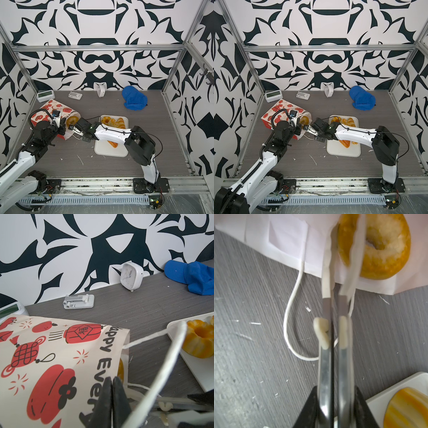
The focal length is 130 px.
Operator: Find the depth of the braided bun at (415, 411). Spell it out.
Robot: Fifteen centimetres.
Operator: Is point (361, 353) set back farther from the camera than point (244, 356)?
Robot: Yes.
Operator: how far between the braided bun at (415, 411) and point (378, 275)
Spell it out.
Robot: Seventeen centimetres.
Operator: What's the depth to point (265, 415)? Spell it out.
Robot: Fifteen centimetres.
Operator: Where along the depth axis is point (378, 275), counting from the camera? Spell it out.
Robot: Fourteen centimetres.
Operator: Determine whether point (230, 315) is positioned at a distance of less than 19 centimetres from the camera.
Robot: Yes.
Operator: depth from camera for point (299, 328)
Spell it out.
Robot: Sixteen centimetres.
